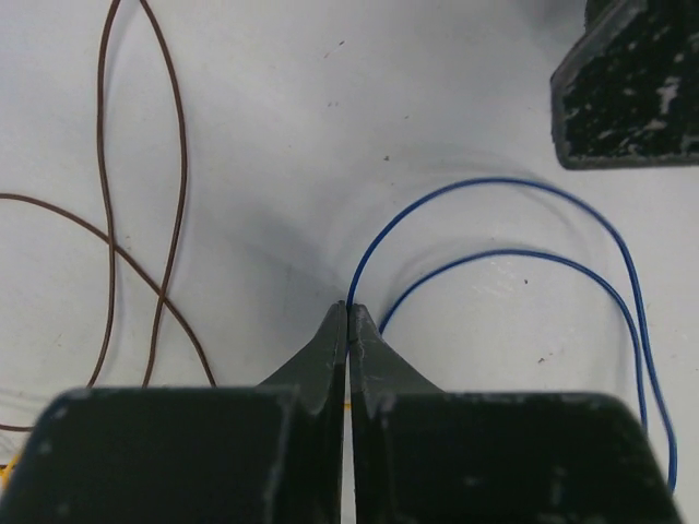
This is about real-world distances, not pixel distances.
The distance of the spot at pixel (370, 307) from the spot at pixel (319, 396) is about 7.9 cm.
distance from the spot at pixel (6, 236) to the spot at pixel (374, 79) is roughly 15.4 cm
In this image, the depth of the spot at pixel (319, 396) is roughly 7.5 cm.
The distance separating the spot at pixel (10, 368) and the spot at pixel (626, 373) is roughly 24.2 cm.
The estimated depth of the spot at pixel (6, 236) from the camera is 16.6 cm.
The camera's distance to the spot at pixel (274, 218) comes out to 15.0 cm.
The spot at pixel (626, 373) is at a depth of 14.6 cm.
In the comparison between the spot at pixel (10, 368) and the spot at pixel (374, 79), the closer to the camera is the spot at pixel (374, 79).
